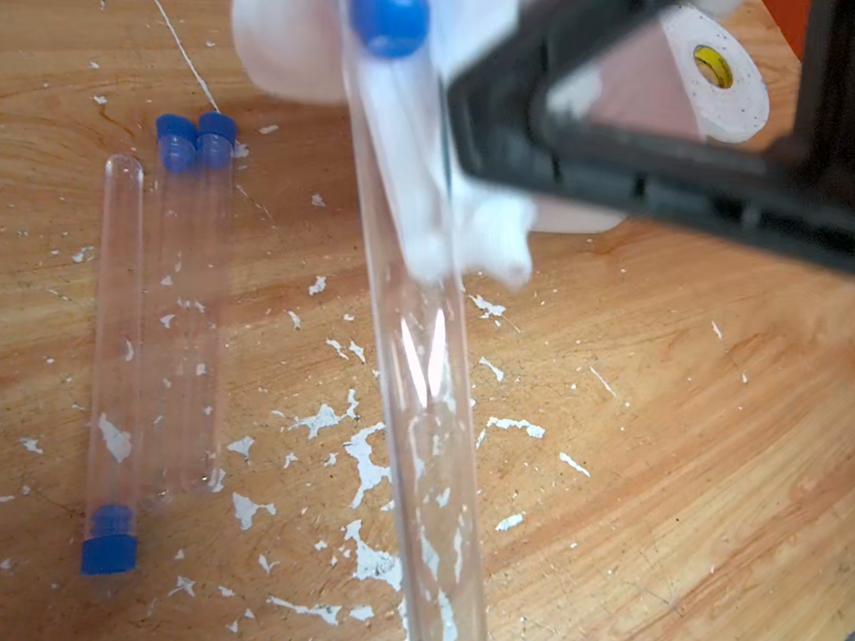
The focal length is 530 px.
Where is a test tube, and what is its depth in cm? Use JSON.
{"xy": [112, 490], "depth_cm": 18.6}
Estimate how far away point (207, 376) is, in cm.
21.6
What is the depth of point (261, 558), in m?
0.203
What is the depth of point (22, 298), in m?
0.200
